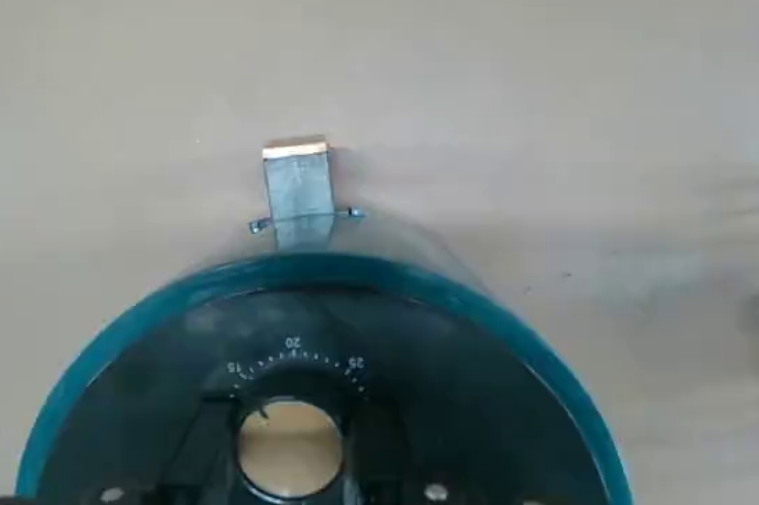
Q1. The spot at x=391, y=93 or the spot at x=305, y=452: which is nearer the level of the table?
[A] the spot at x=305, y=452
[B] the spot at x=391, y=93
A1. B

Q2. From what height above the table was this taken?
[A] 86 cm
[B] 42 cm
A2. B

